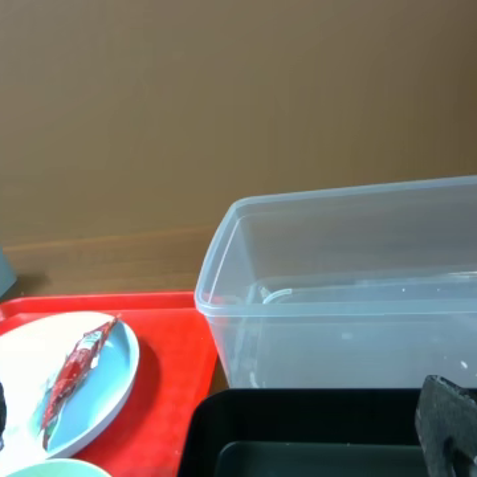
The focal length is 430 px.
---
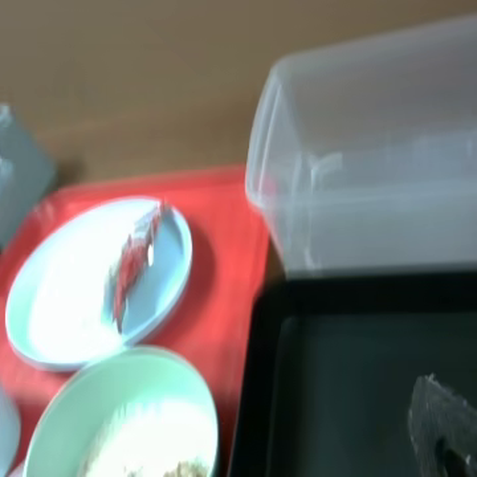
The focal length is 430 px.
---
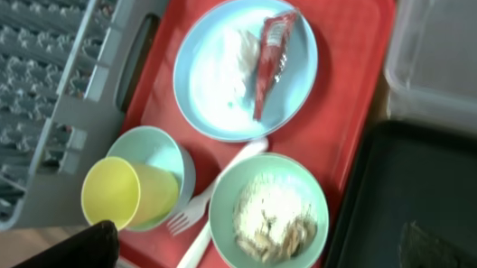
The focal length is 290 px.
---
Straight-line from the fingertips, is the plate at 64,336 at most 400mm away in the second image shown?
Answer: yes
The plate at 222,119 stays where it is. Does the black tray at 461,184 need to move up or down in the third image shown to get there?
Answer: up
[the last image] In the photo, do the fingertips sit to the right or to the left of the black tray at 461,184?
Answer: left
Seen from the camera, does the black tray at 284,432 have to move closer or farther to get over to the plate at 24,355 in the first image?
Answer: farther
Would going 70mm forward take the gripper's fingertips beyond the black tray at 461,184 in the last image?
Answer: no
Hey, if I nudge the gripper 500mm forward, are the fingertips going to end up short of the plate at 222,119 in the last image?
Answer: no
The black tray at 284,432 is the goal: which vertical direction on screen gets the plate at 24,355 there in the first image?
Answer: down
